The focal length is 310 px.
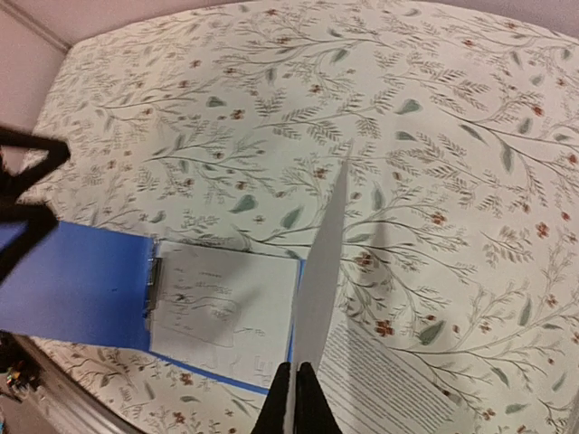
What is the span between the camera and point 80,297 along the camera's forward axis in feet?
1.066

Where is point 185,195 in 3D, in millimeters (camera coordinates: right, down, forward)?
(-139, -26, 388)

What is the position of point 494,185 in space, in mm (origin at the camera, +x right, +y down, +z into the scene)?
(221, -32, 286)

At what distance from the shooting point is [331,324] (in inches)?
12.12

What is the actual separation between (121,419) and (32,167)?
1.355ft

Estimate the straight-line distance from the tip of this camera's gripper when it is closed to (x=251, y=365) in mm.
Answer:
256

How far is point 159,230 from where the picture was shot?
390 millimetres

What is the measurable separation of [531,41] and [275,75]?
0.377 meters

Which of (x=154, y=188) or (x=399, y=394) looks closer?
(x=399, y=394)

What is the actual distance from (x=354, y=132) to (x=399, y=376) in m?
0.273

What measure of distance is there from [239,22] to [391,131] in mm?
312

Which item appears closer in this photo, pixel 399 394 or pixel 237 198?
pixel 399 394

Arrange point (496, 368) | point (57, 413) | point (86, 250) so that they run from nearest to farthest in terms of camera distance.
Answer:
point (496, 368) < point (86, 250) < point (57, 413)

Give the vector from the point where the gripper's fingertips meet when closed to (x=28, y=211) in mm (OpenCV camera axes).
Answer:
(-127, -55, 17)

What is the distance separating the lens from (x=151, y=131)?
0.431 metres

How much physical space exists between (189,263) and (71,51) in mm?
720

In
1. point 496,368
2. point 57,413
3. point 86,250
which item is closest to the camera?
point 496,368

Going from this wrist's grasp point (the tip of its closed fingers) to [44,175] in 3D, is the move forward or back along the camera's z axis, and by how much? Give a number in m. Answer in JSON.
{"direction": "forward", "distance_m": 0.063}

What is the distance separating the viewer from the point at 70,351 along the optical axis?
405 mm

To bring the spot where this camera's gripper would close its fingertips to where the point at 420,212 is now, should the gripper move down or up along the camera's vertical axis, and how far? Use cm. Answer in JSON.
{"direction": "up", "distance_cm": 5.5}

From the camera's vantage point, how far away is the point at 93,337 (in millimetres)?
328

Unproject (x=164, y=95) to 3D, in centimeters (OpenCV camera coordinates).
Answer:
(-20.3, -19.2, 44.0)

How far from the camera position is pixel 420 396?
0.266 m

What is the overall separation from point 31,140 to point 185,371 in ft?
1.043

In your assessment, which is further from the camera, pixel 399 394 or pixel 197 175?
pixel 197 175

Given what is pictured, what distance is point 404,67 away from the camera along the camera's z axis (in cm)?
33.9

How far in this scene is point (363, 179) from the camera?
0.329 m
